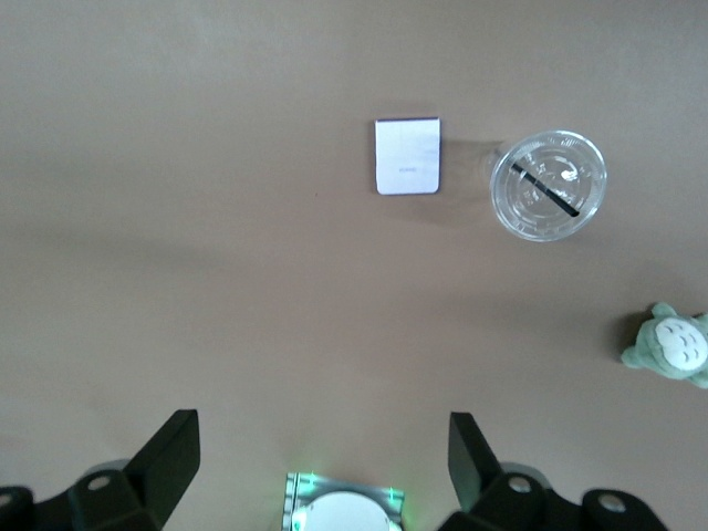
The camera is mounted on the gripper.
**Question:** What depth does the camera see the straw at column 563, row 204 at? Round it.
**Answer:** 35 cm

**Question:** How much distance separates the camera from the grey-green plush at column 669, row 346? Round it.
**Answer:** 50 cm

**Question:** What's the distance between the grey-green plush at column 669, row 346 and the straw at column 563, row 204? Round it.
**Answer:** 29 cm

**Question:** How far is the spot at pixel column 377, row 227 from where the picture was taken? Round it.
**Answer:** 55 cm

